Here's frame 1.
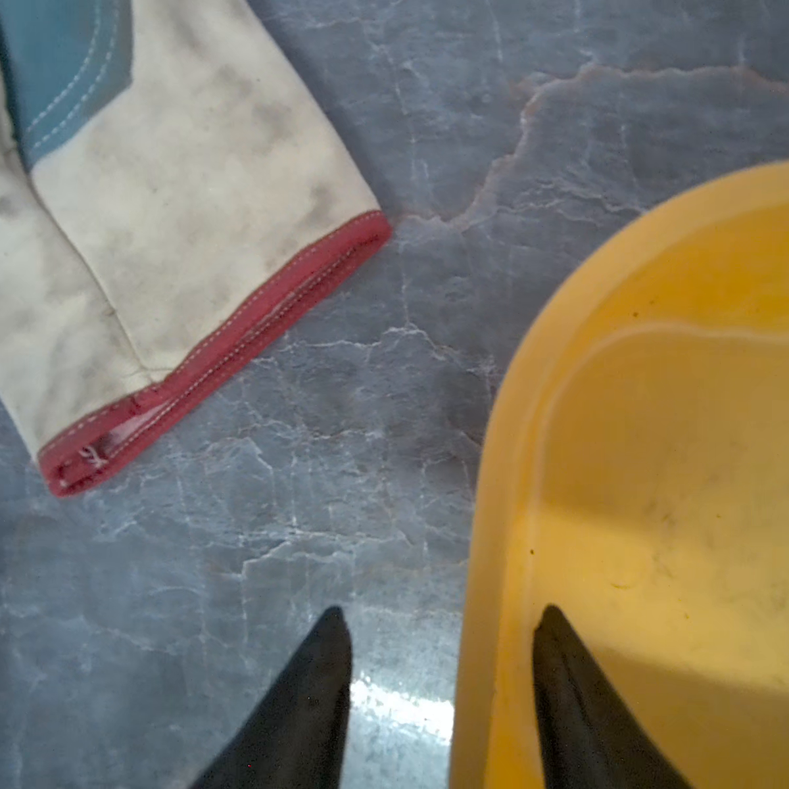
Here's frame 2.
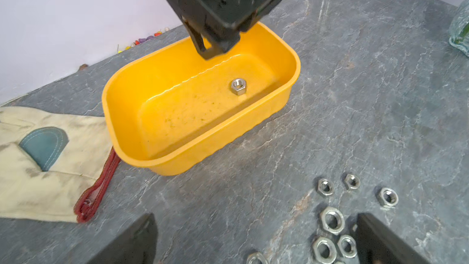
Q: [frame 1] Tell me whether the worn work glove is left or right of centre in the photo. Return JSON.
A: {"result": "left"}
